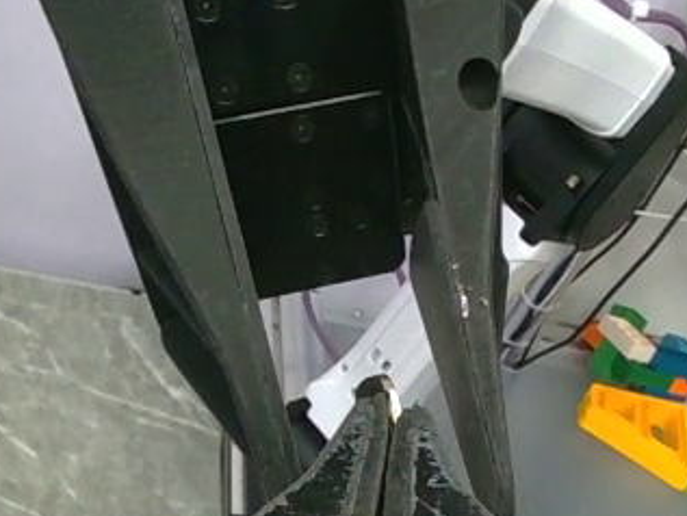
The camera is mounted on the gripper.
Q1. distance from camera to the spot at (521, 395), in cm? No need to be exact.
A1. 95 cm

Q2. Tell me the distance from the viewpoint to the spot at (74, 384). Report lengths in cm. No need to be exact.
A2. 77 cm

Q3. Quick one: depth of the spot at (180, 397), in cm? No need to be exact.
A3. 80 cm

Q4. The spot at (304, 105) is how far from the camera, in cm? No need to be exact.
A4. 20 cm

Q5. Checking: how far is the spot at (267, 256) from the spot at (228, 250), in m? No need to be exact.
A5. 0.05 m

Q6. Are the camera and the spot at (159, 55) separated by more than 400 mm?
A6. nope

